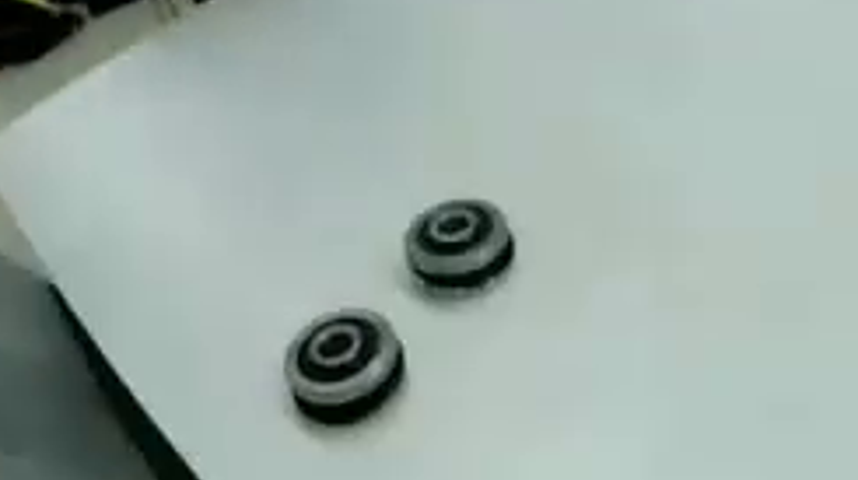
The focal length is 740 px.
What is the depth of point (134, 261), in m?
0.356
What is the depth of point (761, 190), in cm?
29.5
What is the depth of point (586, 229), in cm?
30.1
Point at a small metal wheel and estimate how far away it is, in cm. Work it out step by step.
Location: (341, 362)
Edges: (293, 391), (396, 340)
Span in pixels = sqrt((396 - 293)^2 + (391 - 340)^2) = 115 px
Real span ≈ 4.0 cm
Distance from the camera = focal length * real span / span in pixels = 740 * 4.0 / 115 = 25.7 cm
